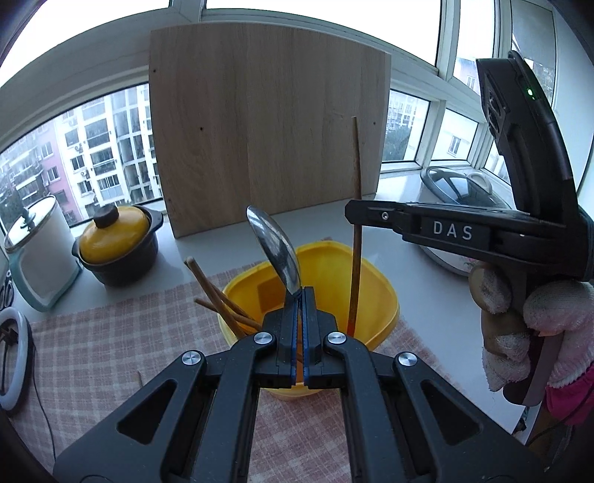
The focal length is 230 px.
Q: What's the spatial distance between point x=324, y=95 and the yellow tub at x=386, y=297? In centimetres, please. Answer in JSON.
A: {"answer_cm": 42.2}
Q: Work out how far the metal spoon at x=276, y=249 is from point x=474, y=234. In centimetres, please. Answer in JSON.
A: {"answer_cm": 8.9}
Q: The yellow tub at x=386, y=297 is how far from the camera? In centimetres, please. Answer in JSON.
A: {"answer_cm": 19.7}
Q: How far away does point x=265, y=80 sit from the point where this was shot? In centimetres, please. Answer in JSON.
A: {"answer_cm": 35.4}
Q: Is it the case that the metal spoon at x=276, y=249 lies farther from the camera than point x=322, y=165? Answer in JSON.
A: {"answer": false}
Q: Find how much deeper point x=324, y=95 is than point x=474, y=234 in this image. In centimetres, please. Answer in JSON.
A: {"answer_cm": 35.1}
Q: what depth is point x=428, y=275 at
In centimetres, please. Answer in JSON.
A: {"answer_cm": 40.1}
